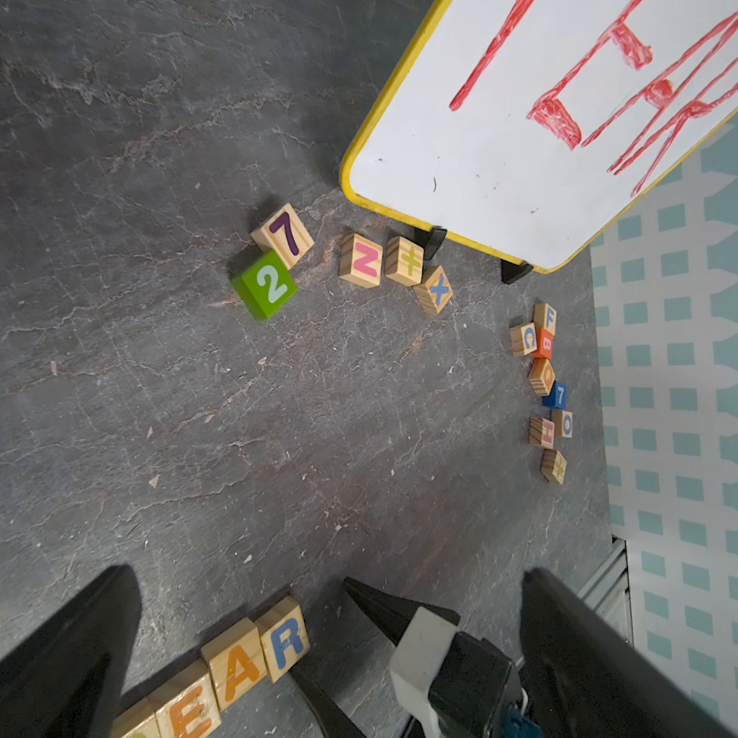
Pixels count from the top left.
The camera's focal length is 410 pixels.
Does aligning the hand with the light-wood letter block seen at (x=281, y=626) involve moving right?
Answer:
No
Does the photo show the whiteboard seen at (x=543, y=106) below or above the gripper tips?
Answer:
Above
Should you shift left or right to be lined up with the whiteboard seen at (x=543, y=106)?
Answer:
Right
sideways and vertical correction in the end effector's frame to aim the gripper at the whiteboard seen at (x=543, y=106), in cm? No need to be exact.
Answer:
Right 15 cm; up 11 cm
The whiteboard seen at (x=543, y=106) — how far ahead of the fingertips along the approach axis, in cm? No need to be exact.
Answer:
26 cm
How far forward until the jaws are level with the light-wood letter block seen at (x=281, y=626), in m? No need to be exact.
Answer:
0.09 m
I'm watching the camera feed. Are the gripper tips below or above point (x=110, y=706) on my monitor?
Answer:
Above
